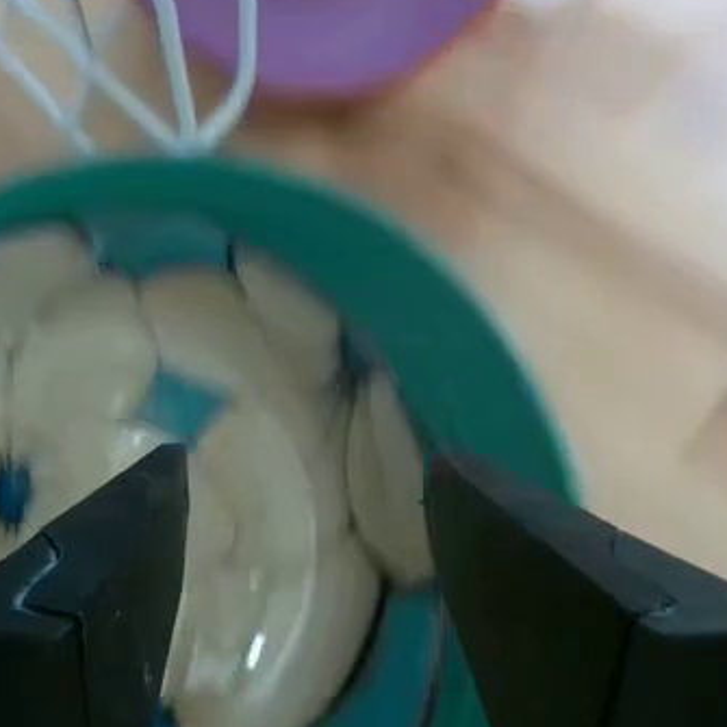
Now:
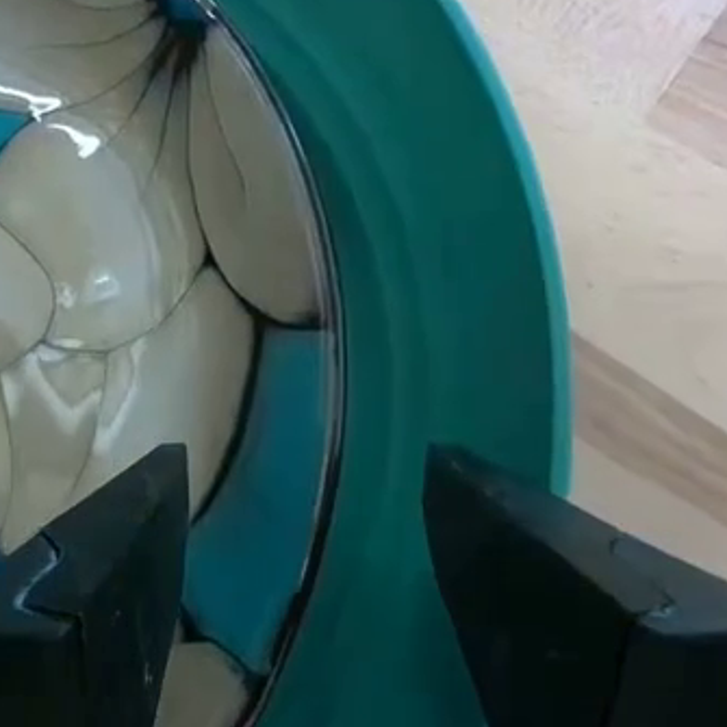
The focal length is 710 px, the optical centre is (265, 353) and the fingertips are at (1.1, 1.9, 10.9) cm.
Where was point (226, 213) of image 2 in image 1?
[370, 500]
